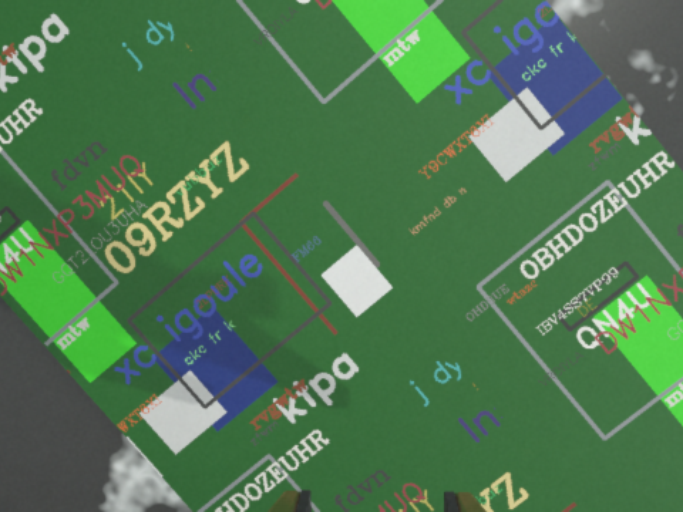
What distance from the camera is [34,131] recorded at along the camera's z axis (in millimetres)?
179

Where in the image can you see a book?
(363, 255)

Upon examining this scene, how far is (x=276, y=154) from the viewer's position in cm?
17.4

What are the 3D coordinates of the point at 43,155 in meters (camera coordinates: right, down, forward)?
(-0.077, -0.026, 0.179)

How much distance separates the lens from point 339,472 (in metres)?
0.183

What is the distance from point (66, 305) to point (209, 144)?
58 mm

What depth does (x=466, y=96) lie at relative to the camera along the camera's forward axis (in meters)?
0.169

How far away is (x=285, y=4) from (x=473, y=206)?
69mm

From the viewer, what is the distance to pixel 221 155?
175 millimetres

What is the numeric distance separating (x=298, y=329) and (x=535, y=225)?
67 mm

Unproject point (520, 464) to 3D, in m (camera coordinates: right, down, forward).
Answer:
(0.047, 0.055, 0.178)

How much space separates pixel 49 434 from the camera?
21.4 cm

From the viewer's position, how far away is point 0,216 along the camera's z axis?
7.17 inches

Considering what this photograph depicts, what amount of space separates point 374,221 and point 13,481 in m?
0.142

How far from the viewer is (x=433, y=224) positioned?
0.568ft
